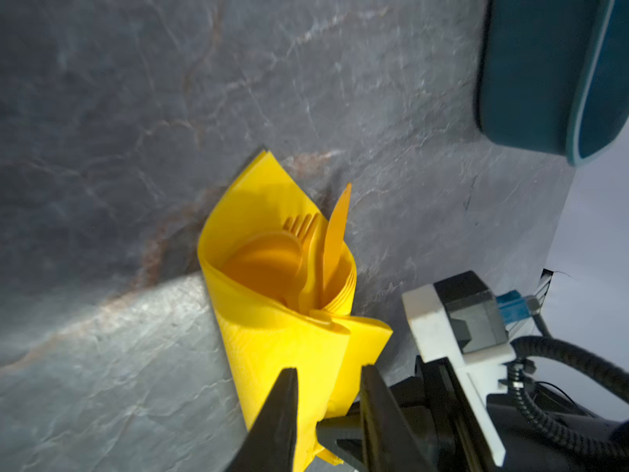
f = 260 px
* **the utensils at (x=310, y=253) distance from viewpoint (metres):** 0.14
* **line length the point at (x=257, y=213) to the napkin at (x=281, y=351) (metres):** 0.06
* **farther from camera (the napkin at (x=281, y=351) vs the point at (x=103, y=216)):** napkin at (x=281, y=351)
* **the point at (x=473, y=419) distance from lens (metres):** 0.16
* **the point at (x=366, y=375) distance from viewpoint (metres):** 0.09
